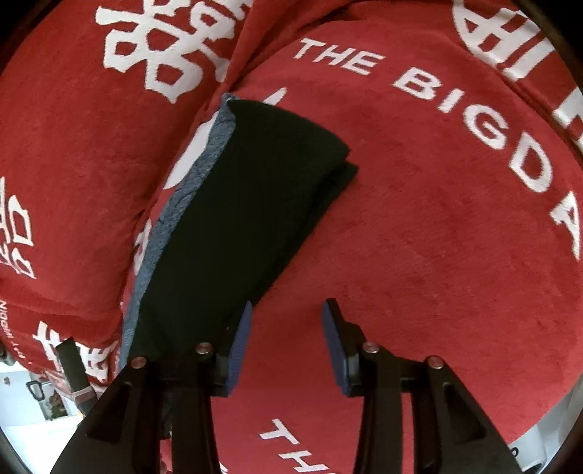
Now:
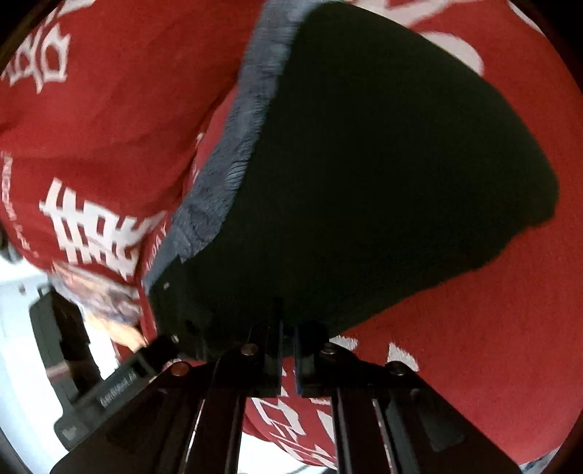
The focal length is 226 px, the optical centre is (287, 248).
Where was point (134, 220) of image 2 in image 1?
[99, 349]
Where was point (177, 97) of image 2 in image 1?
[102, 292]
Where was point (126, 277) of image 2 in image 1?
[102, 380]
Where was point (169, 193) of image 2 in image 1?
[117, 332]
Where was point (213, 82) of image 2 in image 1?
[118, 280]
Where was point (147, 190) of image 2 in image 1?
[103, 333]
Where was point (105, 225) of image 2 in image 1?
[81, 351]
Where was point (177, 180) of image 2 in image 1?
[119, 326]
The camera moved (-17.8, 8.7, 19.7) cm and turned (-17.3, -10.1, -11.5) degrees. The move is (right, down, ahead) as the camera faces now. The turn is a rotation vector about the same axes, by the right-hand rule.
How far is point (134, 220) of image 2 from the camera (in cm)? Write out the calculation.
Match in image 1: (99, 349)
Lens distortion: too large to triangulate
Depth ≈ 36.5 cm
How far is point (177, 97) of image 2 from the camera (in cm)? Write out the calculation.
Match in image 1: (102, 292)
Lens distortion: too large to triangulate
Depth ≈ 20.3 cm
